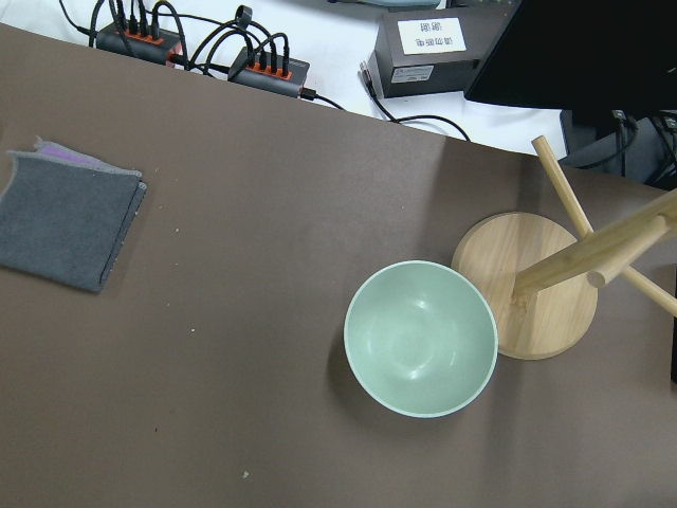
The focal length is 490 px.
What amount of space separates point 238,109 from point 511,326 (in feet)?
1.19

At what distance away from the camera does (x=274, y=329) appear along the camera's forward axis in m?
0.47

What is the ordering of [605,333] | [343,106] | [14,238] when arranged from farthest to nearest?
1. [343,106]
2. [605,333]
3. [14,238]

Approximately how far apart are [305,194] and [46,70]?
0.31 meters

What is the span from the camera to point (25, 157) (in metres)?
0.48

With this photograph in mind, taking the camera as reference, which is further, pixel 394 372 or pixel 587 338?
pixel 587 338

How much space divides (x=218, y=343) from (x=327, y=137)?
0.798 feet

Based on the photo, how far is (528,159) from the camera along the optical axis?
21.32 inches

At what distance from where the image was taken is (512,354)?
1.550 ft

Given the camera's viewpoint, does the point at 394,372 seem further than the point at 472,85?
No

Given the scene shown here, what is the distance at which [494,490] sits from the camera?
17.45 inches

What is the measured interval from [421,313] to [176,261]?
0.24 metres

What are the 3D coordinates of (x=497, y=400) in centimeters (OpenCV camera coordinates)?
(15.0, 14.1, 46.6)

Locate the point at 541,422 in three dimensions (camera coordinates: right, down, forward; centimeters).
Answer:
(19.1, 16.2, 46.3)

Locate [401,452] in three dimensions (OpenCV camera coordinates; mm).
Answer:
(56, 182, 446)

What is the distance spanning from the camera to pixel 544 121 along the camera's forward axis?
67.3 cm

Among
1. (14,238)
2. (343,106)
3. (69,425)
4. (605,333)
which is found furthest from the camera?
(343,106)

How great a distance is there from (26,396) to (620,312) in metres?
0.57

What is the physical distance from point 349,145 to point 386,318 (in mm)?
193

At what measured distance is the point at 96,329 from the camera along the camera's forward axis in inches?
17.92

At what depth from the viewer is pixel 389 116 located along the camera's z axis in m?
0.65

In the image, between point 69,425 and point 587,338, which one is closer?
point 69,425

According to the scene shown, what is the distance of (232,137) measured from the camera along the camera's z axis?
520mm
